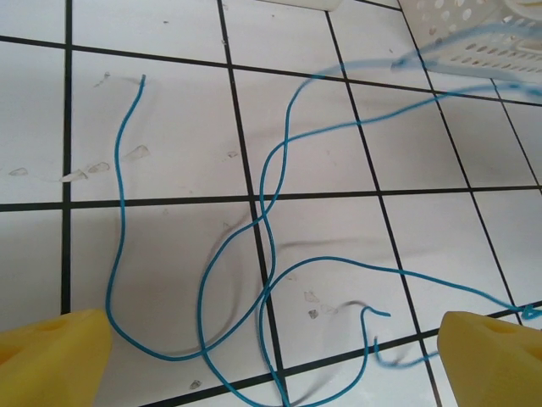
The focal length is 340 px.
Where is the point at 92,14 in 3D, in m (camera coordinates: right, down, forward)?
(-0.112, -0.121, 0.210)

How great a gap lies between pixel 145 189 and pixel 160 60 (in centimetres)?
9.1

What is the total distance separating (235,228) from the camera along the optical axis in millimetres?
196

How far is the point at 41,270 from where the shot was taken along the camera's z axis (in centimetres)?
15.5

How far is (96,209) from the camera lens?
6.79 inches

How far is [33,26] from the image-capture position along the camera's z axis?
0.635 ft

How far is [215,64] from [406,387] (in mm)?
242

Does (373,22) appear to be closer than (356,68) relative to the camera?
No

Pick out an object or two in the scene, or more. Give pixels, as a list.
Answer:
- blue cables [264,222]

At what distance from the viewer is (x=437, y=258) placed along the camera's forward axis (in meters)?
0.245

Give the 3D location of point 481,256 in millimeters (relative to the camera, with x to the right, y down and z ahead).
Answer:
(167, 40, 262)

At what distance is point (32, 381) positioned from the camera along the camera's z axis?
0.066 m

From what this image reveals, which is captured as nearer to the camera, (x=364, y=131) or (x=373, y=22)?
(x=364, y=131)

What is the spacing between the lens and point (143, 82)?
20.7 cm

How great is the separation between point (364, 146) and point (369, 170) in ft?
0.066

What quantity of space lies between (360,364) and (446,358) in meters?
0.116

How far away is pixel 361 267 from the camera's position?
0.218 m

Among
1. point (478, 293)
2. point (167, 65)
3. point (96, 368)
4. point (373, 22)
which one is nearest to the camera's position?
point (96, 368)
